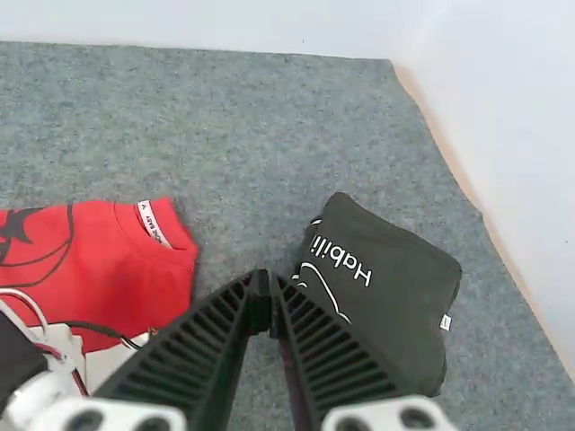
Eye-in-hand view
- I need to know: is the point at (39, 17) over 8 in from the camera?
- Yep.
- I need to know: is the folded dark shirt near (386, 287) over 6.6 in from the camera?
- Yep.
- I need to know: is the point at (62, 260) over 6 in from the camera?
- Yep.
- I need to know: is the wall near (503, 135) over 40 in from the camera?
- Nope.
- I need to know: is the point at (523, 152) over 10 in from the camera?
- Yep.
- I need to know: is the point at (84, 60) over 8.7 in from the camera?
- Yep.
